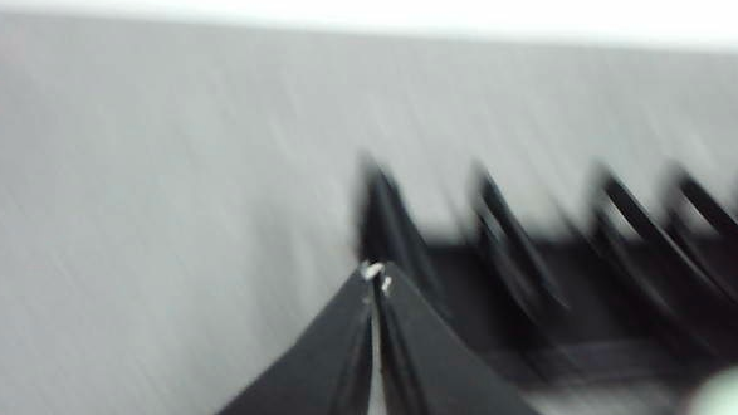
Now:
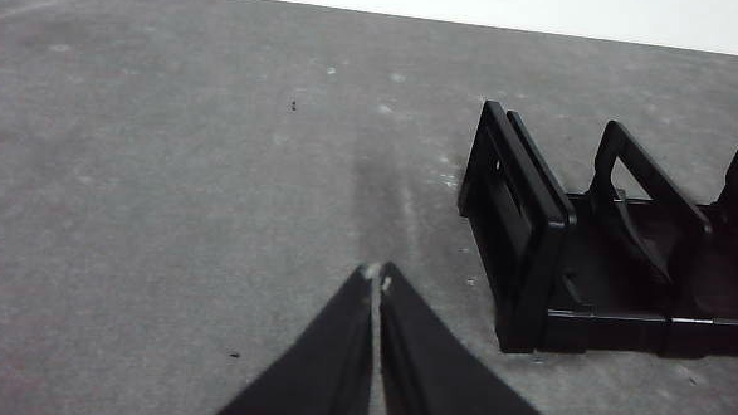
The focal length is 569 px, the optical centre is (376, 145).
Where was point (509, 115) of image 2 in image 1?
[383, 175]
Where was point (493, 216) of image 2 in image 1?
hidden
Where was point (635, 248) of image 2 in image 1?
[499, 282]
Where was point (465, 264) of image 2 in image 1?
hidden
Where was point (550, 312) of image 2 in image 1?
hidden
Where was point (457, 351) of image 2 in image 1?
on the gripper
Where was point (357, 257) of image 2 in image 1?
[256, 322]
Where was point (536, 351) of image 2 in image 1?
hidden
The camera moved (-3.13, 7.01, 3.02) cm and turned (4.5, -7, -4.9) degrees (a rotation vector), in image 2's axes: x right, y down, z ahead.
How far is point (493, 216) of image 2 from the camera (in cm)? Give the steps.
Match in image 1: hidden, so can't triangulate
Depth ≈ 32.7 cm
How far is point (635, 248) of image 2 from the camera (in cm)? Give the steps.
Match in image 1: (499, 282)
Lens distortion: small
With the camera's turn undone = (499, 282) rotated by (-4.5, 7, 4.9) degrees = (563, 350)
Disparity in y = 350 - 248 = 102 px
Pixels from centre = 350 - 145 = 205 px
Depth = (focal length × move down - pixels from centre × move ahead) / disparity = (569 × 7.01 - 205 × 3.02) / 102 = (3988.69 - 619.1) / 102 = 3369.59 / 102 = 33.0 cm
